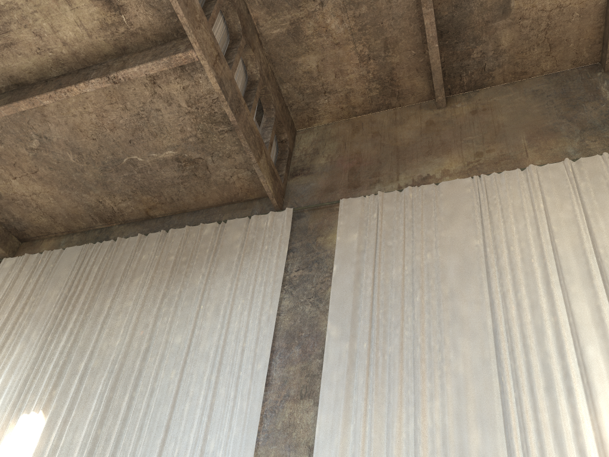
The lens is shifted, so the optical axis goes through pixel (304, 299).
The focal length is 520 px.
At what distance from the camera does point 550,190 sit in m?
8.68

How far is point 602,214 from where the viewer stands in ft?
26.6

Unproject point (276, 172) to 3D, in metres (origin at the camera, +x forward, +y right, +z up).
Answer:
(10.78, -0.58, 2.61)

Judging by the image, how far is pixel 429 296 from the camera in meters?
8.22

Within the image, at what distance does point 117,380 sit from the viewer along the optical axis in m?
9.30

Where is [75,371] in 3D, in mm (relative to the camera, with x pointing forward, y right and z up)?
(9786, -4282, -1344)

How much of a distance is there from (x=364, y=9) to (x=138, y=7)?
4.30m

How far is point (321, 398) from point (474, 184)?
4.75 m

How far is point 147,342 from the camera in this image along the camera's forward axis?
9.58 m

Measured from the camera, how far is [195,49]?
26.8 feet

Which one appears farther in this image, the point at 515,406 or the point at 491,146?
the point at 491,146

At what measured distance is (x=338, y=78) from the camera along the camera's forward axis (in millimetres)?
11278

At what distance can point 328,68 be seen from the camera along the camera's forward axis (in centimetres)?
1112

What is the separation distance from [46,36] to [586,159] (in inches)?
369

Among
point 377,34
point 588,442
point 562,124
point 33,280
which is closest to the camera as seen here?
point 588,442

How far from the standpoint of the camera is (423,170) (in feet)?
33.5

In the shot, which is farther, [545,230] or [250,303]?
[250,303]

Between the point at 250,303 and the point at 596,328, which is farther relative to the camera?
the point at 250,303

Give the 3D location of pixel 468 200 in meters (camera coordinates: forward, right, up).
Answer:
(9.14, 2.87, 1.73)

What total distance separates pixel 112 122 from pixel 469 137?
23.0 ft

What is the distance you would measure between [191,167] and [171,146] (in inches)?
23.4

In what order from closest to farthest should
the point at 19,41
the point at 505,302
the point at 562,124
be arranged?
the point at 505,302 → the point at 19,41 → the point at 562,124

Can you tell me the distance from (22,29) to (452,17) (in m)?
7.73
